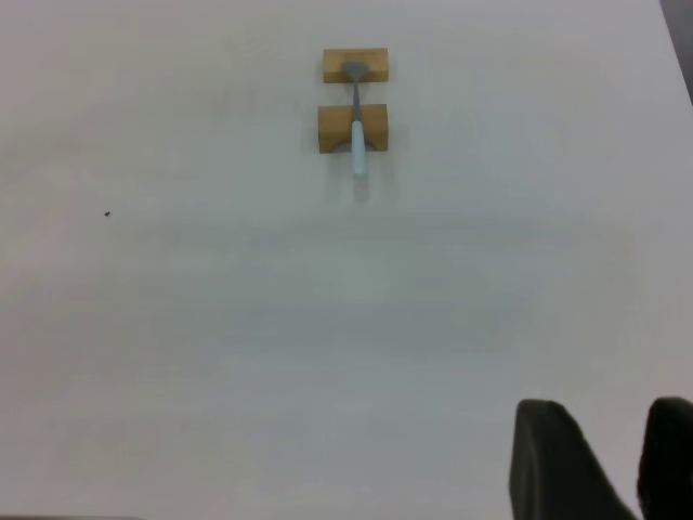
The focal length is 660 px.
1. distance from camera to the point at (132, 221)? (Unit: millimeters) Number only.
555
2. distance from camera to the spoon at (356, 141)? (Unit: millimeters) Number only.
552
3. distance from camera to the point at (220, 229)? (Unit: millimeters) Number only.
551
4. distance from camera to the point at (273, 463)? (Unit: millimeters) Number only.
457
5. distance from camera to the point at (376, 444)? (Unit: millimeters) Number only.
462
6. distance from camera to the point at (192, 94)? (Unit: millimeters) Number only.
625
